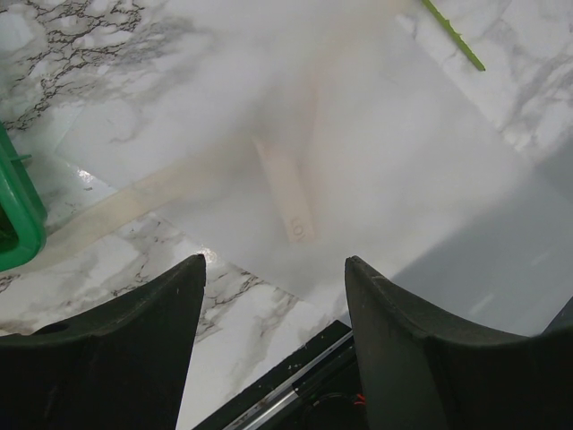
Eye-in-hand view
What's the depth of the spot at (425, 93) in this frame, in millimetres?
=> 329
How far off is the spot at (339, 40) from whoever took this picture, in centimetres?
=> 29.7
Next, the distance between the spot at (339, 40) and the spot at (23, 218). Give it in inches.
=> 10.6
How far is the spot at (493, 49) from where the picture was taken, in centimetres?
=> 33.7
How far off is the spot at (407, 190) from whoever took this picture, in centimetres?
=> 34.6
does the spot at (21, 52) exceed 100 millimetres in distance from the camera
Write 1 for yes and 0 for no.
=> 1
